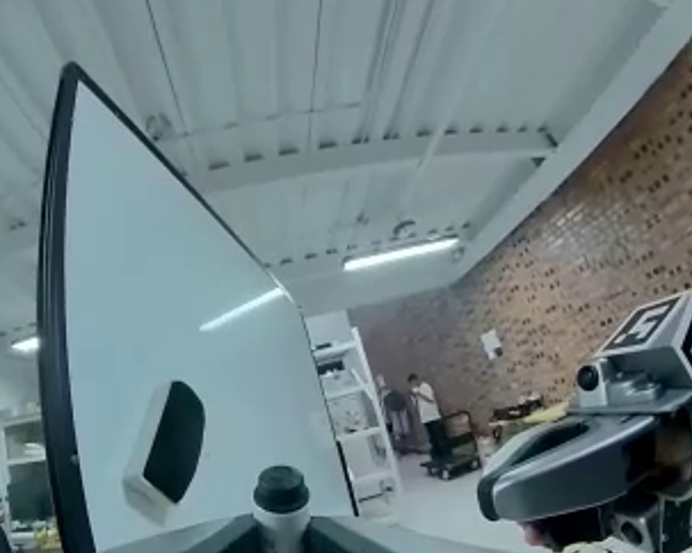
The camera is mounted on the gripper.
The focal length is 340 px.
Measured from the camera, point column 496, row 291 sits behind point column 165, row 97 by 2.35 m.
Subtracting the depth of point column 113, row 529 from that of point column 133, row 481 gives 0.04 m.
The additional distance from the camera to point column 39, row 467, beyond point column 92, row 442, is 1.97 m.
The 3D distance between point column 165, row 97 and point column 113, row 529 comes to 1.96 m.
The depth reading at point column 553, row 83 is 2.37 m.
